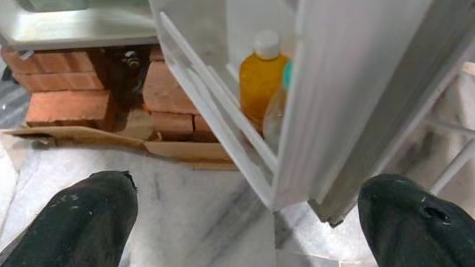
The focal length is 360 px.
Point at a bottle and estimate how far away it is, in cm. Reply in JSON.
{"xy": [262, 67], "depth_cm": 40.3}
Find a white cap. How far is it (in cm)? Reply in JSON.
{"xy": [266, 42], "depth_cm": 39.1}
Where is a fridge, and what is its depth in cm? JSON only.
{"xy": [377, 31], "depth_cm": 23.3}
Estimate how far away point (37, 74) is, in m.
0.822
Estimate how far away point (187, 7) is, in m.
0.484
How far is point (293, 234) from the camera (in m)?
0.741
